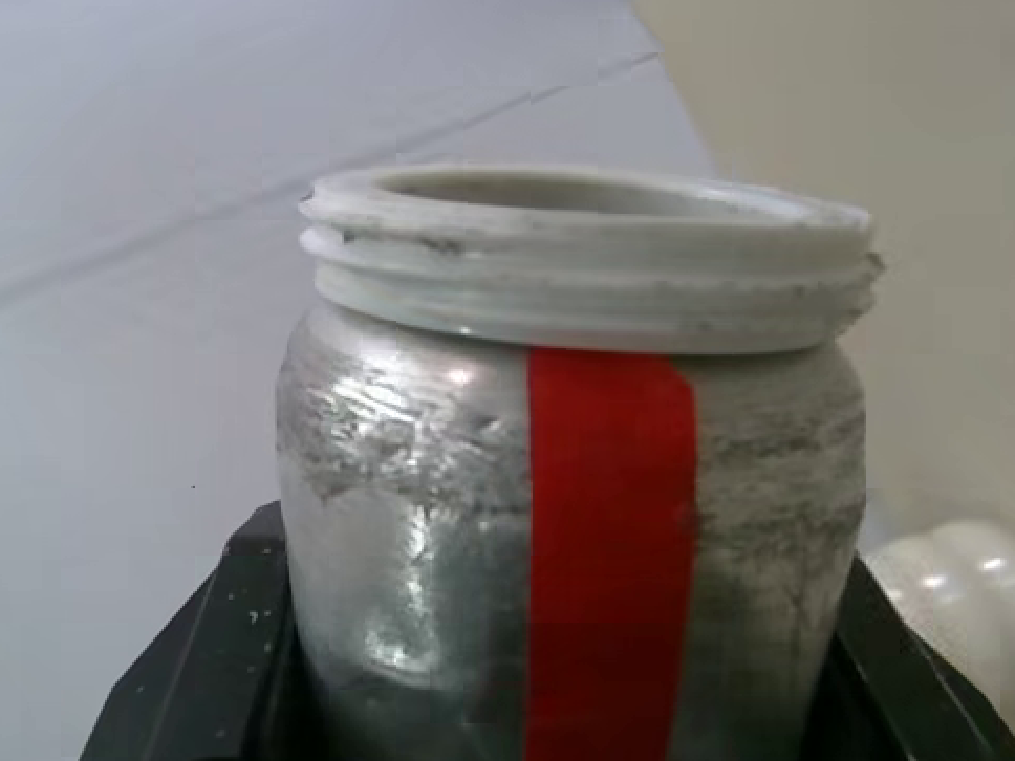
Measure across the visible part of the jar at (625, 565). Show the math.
Actual size ≈ 4.2 cm
Edges: (291, 559), (849, 570)
Size in pixels = √((849 − 291)² + (570 − 559)²) = 558 px
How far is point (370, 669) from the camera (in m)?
0.059
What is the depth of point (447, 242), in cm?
5.4
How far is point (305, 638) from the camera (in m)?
0.064
